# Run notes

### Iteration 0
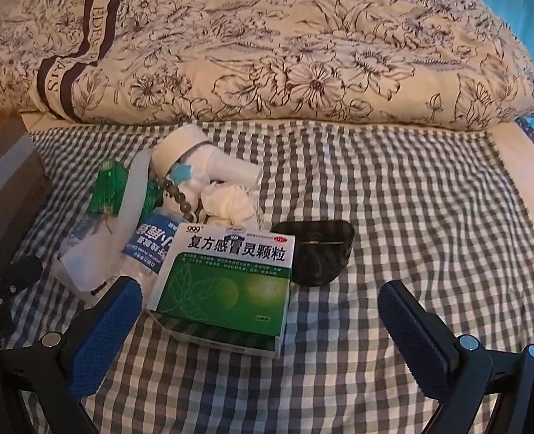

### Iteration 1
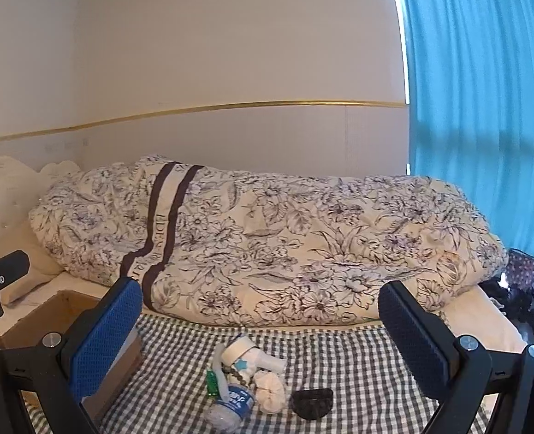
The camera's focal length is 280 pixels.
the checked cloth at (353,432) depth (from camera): 363 mm.
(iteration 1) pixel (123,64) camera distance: 1353 mm.
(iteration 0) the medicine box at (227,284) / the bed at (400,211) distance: 229 mm.
